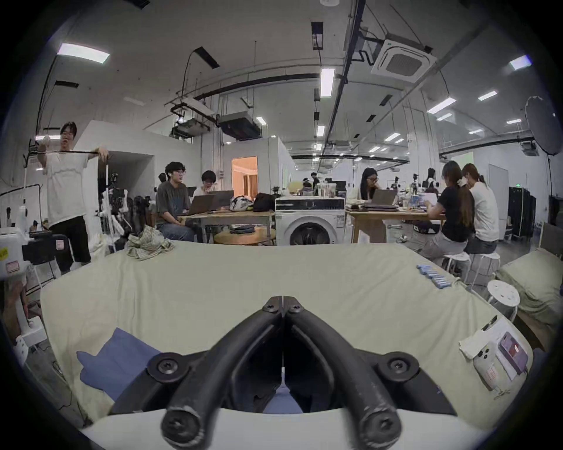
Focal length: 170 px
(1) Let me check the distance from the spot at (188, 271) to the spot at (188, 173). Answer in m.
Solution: approximately 5.90 m
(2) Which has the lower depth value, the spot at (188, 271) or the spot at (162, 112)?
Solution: the spot at (188, 271)
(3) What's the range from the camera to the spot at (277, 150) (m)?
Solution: approximately 6.03 m
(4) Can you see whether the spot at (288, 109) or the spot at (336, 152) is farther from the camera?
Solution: the spot at (336, 152)
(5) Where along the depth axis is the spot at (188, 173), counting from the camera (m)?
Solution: approximately 5.31 m
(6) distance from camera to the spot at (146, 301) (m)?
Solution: approximately 0.41 m
